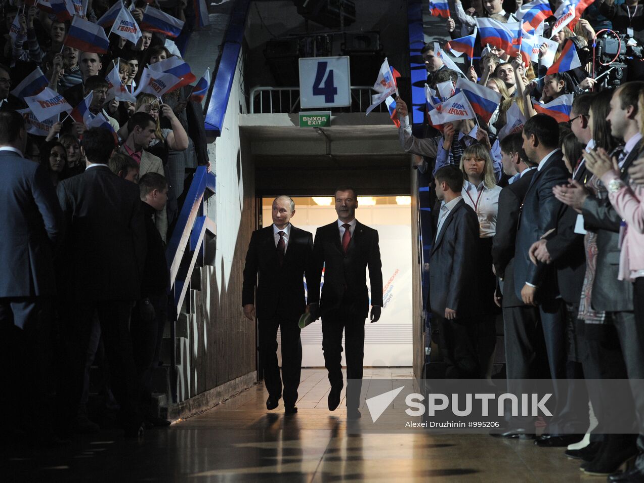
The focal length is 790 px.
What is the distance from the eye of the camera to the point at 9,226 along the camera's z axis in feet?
13.0

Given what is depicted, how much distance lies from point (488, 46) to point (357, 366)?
154 inches

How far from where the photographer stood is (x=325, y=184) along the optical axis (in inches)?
493

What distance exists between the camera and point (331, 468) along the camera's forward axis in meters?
3.38

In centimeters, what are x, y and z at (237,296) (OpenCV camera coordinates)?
(-106, 69, 991)

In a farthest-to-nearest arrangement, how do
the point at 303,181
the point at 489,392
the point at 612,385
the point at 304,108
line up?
the point at 303,181, the point at 304,108, the point at 489,392, the point at 612,385

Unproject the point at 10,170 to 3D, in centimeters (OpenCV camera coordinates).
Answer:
(-157, -36, 398)

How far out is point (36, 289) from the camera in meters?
3.95

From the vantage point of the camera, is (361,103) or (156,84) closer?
(156,84)

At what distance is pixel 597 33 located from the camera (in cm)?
841

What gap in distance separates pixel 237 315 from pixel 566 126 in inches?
228

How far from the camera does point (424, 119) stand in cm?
799

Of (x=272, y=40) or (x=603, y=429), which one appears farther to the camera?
(x=272, y=40)

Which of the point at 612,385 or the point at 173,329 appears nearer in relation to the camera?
the point at 612,385

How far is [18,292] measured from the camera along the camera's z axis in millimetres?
3920

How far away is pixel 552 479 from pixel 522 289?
120 cm

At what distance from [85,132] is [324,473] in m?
2.36

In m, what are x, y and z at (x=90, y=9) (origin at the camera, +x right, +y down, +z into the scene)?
(-2.31, -2.31, 7.89)

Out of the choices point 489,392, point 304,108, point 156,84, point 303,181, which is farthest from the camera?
point 303,181

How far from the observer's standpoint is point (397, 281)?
1314 cm

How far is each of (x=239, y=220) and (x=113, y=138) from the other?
5961 mm

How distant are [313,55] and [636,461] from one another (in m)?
9.23

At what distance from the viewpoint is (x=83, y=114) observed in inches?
230
